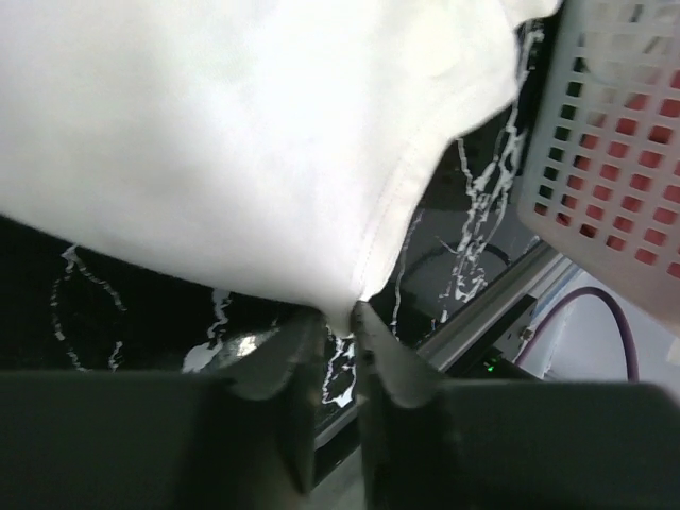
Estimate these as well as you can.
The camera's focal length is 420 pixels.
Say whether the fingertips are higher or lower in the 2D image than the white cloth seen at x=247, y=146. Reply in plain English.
In the 2D image, the fingertips appear lower than the white cloth seen at x=247, y=146.
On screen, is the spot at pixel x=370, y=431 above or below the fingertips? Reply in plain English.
The spot at pixel x=370, y=431 appears below the fingertips in the image.
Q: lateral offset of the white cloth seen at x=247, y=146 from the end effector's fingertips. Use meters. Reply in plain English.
Close to 0.021 m left.
